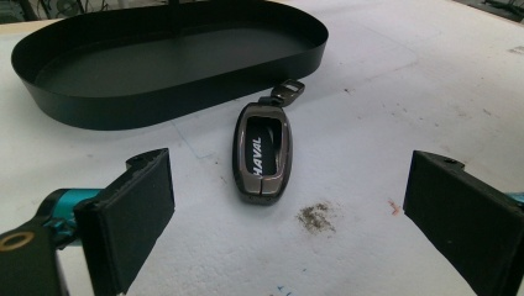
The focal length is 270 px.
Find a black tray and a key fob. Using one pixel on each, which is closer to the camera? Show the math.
Black tray: pixel (120, 69), depth ~ 25.7 cm
Key fob: pixel (262, 142), depth ~ 19.5 cm
Depths: 19.5 < 25.7
Answer: key fob
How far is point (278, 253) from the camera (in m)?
0.15
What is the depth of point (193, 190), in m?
0.17
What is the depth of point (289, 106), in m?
0.24
